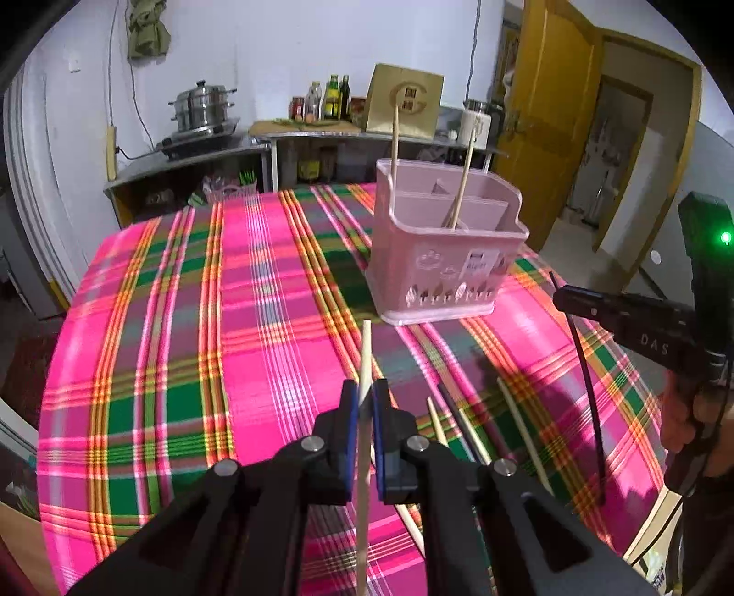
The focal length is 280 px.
The distance between the lens and point [142, 288] is 289 millimeters.
Point [181, 154] is at a depth of 803 millimeters.
Point [211, 123] has a depth from the camera of 842 millimeters.
As far as I can tell, point [457, 139] is 1129 millimeters from the camera.
Looking at point [152, 165] and point [165, 452], what sits nearer the lens is point [165, 452].
Point [558, 269] appears at a camera distance of 1776 millimeters.
